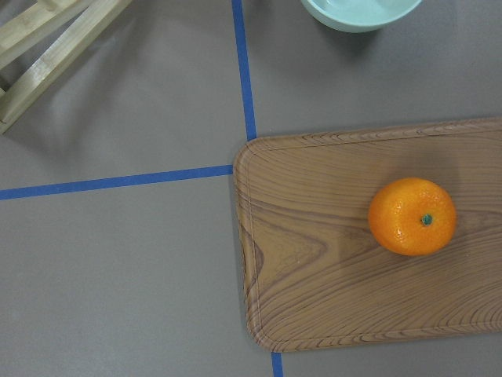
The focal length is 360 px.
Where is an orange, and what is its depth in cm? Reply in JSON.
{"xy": [412, 214], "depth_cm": 31.9}
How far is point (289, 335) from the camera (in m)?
0.367
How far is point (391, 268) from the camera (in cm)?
36.9
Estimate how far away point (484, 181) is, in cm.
37.0
